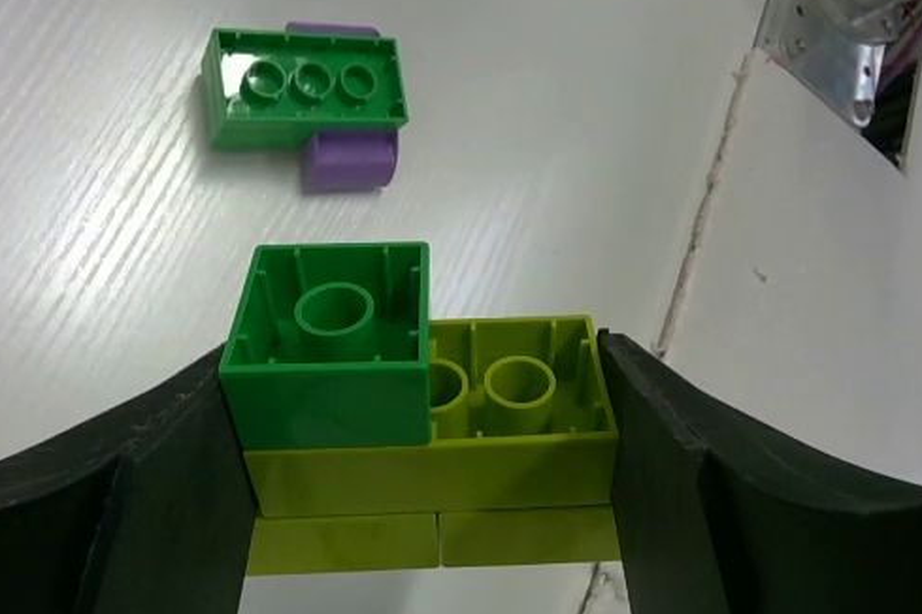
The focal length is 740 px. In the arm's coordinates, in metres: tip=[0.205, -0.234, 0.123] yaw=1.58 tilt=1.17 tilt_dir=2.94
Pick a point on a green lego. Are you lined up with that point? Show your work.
Green lego: at (330, 343)
Spot straight below the gripper: (435, 350)
Offset right in the picture: about -0.026 m
Offset up in the picture: about -0.002 m
Picture right, in the arm's axes = (cos(yaw), sin(yaw)) = (cos(1.58), sin(1.58)) = (-0.009, 1.000)
Picture up, in the arm's axes = (-sin(yaw), cos(yaw)) = (-1.000, -0.009)
Move = offset right * picture right + offset up * picture up = -0.026 * (-0.009, 1.000) + (-0.002) * (-1.000, -0.009) = (0.002, -0.026) m
Goal = tip + move = (0.205, -0.234) + (0.002, -0.026) = (0.207, -0.260) m
Distance to move = sqrt(0.002^2 + (-0.026)^2) = 0.026 m
Lined up (within 0.02 m)? 0.026 >= 0.02, so no
